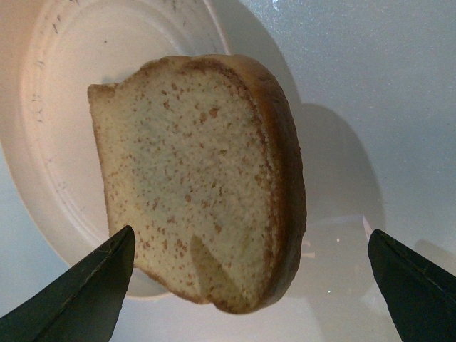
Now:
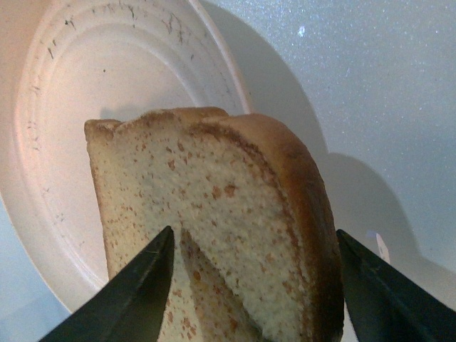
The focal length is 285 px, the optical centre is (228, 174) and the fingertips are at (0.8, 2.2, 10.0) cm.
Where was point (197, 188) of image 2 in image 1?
[187, 119]
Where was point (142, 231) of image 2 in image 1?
[141, 174]
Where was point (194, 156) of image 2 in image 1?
[185, 91]
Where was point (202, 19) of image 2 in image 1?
out of view
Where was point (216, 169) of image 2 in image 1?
[203, 97]
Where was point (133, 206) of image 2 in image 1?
[132, 153]
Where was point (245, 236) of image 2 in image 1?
[226, 148]
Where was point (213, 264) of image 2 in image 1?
[201, 182]
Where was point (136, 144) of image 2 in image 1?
[135, 95]
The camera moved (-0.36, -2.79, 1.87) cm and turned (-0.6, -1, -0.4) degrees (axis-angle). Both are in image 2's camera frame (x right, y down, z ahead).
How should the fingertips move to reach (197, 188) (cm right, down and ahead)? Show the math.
In image 1: (187, 119)
Lens distortion: small
Corrected for the turn = (187, 119) rotated by (0.6, 1, 0.4) degrees = (192, 116)
Parallax in y = 116 − 188 = -72 px
Pixels from centre = 116 − 174 = -58 px
Depth = (focal length × move down − pixels from centre × move ahead) / parallax = (285 × (-2.79) − (-58) × 1.87) / (-72) = (-795.15 − (-108.46)) / (-72) = -686.69 / (-72) = 9.5 cm
Right of the camera = (x − centre x) × depth / focal length = (197 − 228) × 9.5 / 285 = -1.0 cm
Down from the camera = (y − centre y) × depth / focal length = (188 − 174) × 9.5 / 285 = 0.5 cm
From the fingertips = (right, down, depth) − fingertips = (-1.0, 0.5, 9.5) − (0.8, 2.2, 10.0) = (-1.8, -1.7, -0.5) cm
Between the fingers? maybe
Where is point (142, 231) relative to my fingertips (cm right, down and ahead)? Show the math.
In image 1: (141, 174)
Lens distortion: small
Corrected for the turn = (141, 174) rotated by (0.6, 1, 0.4) degrees = (146, 170)
Parallax in y = 170 − 231 = -61 px
Pixels from centre = 170 − 174 = -4 px
Depth = (focal length × move down − pixels from centre × move ahead) / parallax = (285 × (-2.79) − (-4) × 1.87) / (-61) = (-795.15 − (-7.48)) / (-61) = -787.67 / (-61) = 12.9 cm
Right of the camera = (x − centre x) × depth / focal length = (142 − 228) × 12.9 / 285 = -3.9 cm
Down from the camera = (y − centre y) × depth / focal length = (231 − 174) × 12.9 / 285 = 2.6 cm
From the fingertips = (right, down, depth) − fingertips = (-3.9, 2.6, 12.9) − (0.8, 2.2, 10.0) = (-4.7, 0.4, 2.9) cm
Between the fingers? no
